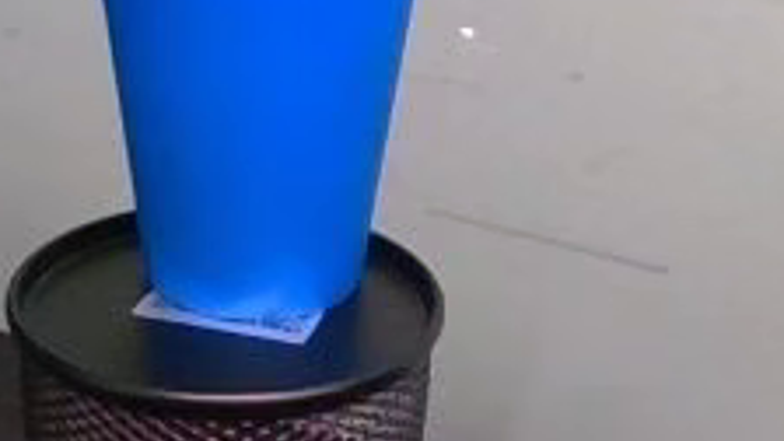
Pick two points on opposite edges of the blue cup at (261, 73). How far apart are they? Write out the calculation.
Physical size ≈ 5.0 cm
Endpoints: (117, 73), (397, 73)
Apparent size = 397 - 117 = 280 px
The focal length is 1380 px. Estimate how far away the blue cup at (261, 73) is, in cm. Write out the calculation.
Distance = focal length · physical size / apparent size = 1380 · 5.0 / 280 = 24.6 cm
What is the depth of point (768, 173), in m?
0.58
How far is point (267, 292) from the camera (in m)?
0.26
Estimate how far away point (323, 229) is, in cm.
25.8
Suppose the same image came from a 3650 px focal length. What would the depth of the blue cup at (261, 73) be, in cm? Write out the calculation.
Distance = focal length · physical size / apparent size = 3650 · 5.0 / 280 = 65.2 cm
